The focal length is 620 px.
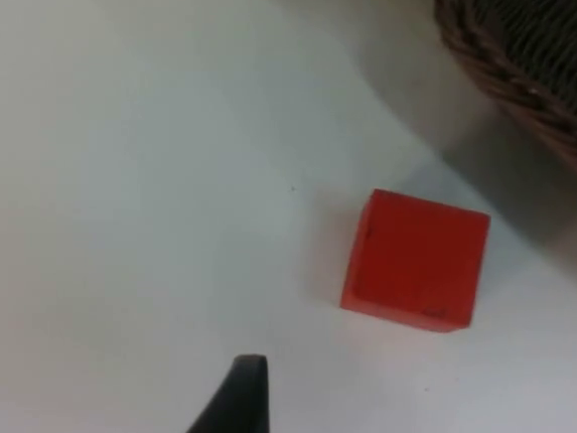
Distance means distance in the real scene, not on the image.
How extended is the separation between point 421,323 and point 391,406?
45 mm

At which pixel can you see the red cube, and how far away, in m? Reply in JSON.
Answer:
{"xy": [415, 260], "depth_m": 0.254}

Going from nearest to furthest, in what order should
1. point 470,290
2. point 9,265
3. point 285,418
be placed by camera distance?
1. point 470,290
2. point 285,418
3. point 9,265

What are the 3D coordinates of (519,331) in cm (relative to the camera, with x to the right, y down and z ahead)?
(11.0, 5.5, 29.7)

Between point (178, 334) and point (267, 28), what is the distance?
6.82 inches

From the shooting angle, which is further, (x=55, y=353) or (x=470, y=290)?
(x=55, y=353)

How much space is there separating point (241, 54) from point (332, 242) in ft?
0.382

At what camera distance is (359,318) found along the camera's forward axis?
0.299 meters

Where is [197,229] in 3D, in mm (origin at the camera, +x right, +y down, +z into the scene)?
(-46, 6, 312)

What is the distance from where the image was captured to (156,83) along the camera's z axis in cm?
33.6

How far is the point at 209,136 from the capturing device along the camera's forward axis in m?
0.327

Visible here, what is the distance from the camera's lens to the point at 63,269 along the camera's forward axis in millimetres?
307

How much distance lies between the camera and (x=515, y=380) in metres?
0.291

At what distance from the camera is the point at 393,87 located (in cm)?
33.5

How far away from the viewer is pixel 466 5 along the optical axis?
11.02 inches

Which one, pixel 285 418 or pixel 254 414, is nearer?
pixel 254 414

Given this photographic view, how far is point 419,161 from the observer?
322mm

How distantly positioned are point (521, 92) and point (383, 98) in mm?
84
